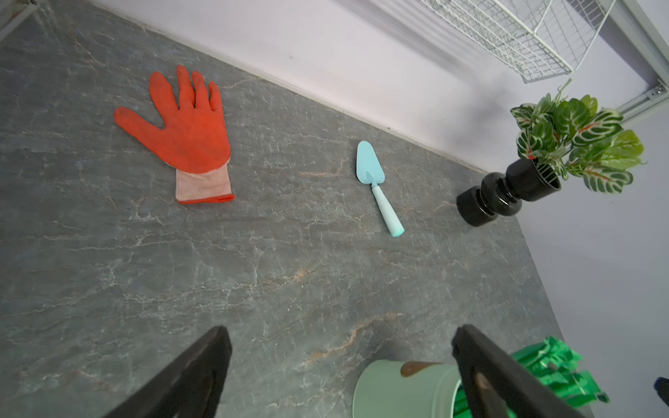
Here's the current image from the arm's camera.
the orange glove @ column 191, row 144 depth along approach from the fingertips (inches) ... 11.2
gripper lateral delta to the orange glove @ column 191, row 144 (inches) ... 8.4 left
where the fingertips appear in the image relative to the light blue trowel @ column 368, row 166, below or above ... below
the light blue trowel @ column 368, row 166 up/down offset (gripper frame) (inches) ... 2.6 down
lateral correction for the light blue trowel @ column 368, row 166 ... right
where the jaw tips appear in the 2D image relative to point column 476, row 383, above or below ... above
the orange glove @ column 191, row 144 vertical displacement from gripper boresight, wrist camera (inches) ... 0.3 up
